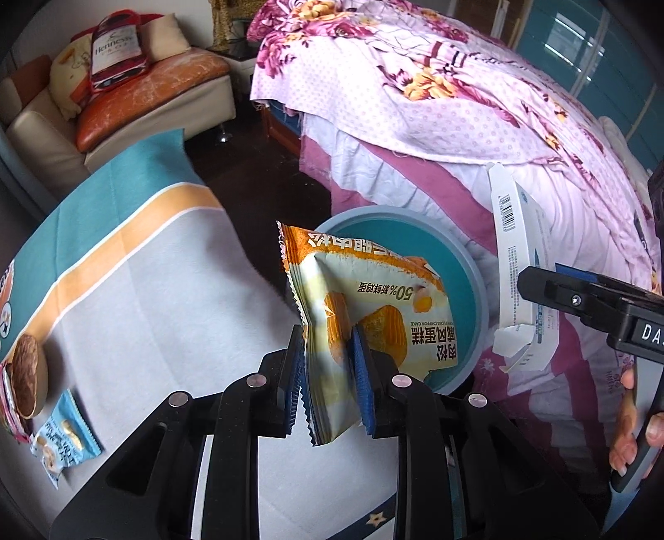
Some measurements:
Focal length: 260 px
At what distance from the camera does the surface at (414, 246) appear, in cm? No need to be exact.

34 cm

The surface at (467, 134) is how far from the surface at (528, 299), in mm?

227 mm

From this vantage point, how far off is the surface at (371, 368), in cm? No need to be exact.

9 cm

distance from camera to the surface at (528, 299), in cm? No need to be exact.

11 cm

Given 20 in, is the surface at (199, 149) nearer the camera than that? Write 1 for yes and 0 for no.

0

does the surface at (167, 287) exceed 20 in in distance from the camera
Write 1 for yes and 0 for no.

0

